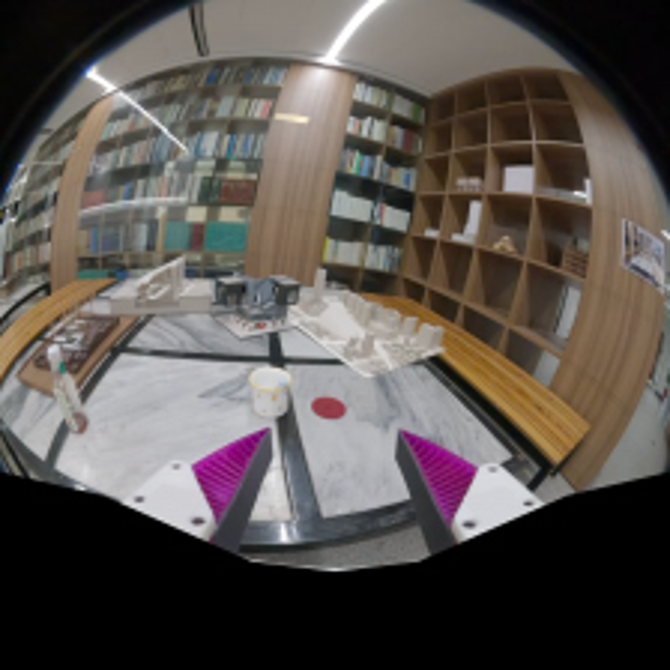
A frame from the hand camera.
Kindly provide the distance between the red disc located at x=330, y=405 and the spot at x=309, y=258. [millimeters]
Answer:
2161 mm
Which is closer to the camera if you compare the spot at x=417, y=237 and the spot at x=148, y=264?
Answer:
The spot at x=148, y=264
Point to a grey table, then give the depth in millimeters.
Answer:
x=360, y=450, 542 mm
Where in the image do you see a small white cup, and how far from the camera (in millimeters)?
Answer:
x=270, y=393, 552 mm
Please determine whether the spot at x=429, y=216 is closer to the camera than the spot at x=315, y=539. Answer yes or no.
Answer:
No
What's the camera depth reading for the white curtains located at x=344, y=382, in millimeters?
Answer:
Not in frame
